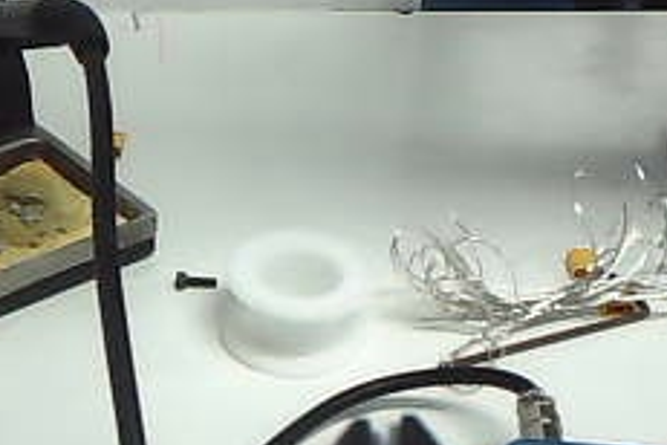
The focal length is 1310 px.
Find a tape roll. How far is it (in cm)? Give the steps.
Pixel: (295, 296)
Edge pixels: (223, 303), (365, 303)
Apparent size = 365 - 223 = 142 px
True size ≈ 4.3 cm
Depth = focal length × true size / apparent size = 1310 × 4.3 / 142 = 39.7 cm
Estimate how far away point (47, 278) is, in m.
0.406
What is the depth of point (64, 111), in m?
0.520
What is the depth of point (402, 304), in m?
0.423
